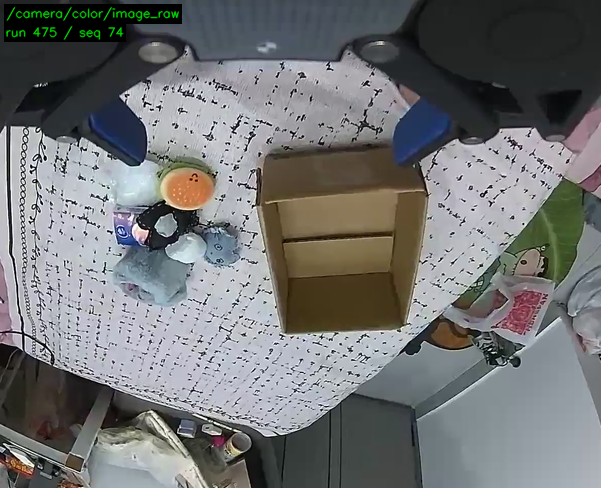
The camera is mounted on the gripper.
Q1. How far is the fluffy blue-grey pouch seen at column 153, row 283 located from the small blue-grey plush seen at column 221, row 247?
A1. Somewhere around 9.5 cm.

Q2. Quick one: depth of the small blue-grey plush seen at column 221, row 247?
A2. Its depth is about 45.6 cm.

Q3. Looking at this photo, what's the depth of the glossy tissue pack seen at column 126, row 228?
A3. Roughly 41.6 cm.

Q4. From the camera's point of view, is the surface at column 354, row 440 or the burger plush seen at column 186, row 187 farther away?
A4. The surface at column 354, row 440 is the farther one.

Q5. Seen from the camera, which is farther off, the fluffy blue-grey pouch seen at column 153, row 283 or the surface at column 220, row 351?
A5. Probably the surface at column 220, row 351.

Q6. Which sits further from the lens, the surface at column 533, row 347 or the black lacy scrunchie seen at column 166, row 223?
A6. The surface at column 533, row 347.

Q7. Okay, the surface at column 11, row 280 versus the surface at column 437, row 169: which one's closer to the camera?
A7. Looks like the surface at column 437, row 169.

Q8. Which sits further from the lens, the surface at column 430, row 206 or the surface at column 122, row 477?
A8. The surface at column 122, row 477, I'd say.

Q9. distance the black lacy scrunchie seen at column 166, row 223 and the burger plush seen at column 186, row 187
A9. I'd say 5.0 cm.

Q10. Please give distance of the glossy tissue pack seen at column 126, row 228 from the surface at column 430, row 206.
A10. The distance is about 36.4 cm.

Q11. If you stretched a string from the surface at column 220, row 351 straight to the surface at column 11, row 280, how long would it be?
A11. Just about 41.1 cm.

